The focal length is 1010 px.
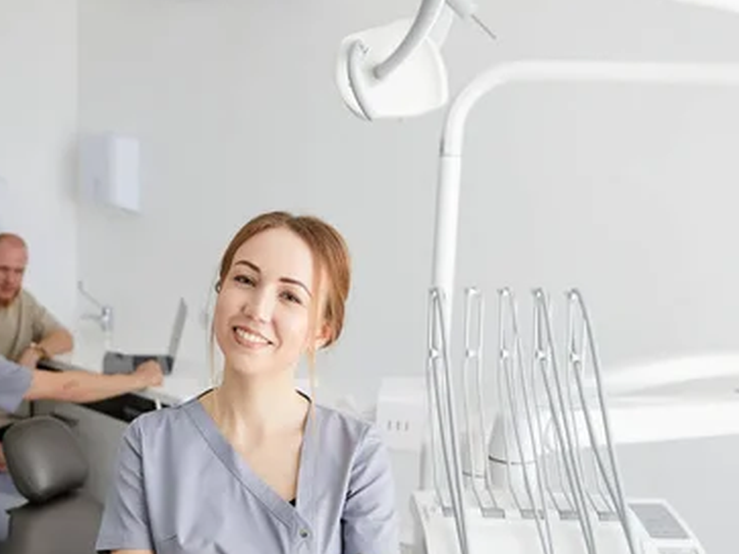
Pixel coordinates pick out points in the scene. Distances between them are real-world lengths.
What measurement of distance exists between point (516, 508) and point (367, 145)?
202cm

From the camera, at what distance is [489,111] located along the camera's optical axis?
2.87 m

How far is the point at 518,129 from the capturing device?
2.82 metres

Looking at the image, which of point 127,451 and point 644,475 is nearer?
point 127,451

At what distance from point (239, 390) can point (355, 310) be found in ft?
6.62

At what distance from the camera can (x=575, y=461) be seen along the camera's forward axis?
1.32 meters

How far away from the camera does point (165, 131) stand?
3.93 meters

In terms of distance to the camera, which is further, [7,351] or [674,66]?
[7,351]

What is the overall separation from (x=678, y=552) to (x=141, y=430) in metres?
0.70

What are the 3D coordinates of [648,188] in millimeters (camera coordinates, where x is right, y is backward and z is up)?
(683, -2587, 216)

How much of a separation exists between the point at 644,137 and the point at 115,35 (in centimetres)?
237

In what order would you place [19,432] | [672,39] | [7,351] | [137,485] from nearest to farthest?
1. [137,485]
2. [19,432]
3. [672,39]
4. [7,351]

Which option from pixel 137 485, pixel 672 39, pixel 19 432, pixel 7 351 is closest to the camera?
pixel 137 485

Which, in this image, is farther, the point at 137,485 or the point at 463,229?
the point at 463,229

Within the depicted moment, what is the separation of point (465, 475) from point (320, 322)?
0.35 metres

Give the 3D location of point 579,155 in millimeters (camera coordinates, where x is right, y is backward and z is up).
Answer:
(541, -2716, 313)

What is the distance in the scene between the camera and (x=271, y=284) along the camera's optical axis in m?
1.25

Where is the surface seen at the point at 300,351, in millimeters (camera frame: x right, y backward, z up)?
(-89, -1295, -95)

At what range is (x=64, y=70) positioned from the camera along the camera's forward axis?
4272 mm

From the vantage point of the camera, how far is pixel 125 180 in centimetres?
402

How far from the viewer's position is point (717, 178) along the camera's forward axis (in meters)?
2.48

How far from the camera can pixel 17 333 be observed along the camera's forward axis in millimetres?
3565

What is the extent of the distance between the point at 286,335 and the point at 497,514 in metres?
0.38
